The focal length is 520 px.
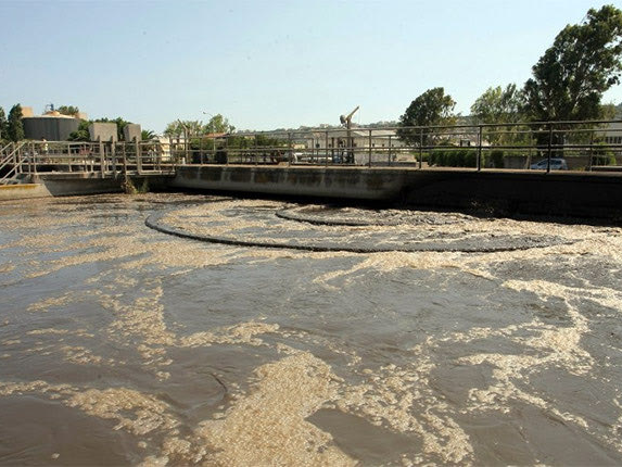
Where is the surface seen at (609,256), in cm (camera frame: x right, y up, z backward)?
(486, -38, -822)

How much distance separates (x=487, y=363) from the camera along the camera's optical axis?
4516 mm

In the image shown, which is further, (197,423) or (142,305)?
(142,305)

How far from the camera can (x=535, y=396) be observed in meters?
3.90

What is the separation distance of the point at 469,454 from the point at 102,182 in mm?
21287

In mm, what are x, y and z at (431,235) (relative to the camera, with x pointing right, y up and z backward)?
(2458, -34, -10509)

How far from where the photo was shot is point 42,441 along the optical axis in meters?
3.60

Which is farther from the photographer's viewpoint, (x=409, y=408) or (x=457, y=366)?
(x=457, y=366)

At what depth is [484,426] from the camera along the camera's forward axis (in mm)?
3530

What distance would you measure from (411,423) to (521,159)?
27.6 meters

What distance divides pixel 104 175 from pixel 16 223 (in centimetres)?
830

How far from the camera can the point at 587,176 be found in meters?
11.5

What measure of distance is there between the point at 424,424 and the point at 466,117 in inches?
2838

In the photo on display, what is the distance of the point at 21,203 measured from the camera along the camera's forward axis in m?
18.7

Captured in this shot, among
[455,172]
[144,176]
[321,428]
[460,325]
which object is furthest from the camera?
[144,176]

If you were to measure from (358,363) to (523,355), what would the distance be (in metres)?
1.52

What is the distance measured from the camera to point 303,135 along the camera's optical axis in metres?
20.3

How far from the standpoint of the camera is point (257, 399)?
4.03 meters

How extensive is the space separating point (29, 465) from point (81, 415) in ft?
1.83

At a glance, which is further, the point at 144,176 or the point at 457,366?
the point at 144,176

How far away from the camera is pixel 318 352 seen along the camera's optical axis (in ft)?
15.9

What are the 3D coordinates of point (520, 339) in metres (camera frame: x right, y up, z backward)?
(2.07, -1.04, -5.03)

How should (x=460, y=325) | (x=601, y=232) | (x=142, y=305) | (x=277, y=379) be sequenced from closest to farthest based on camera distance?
(x=277, y=379) → (x=460, y=325) → (x=142, y=305) → (x=601, y=232)
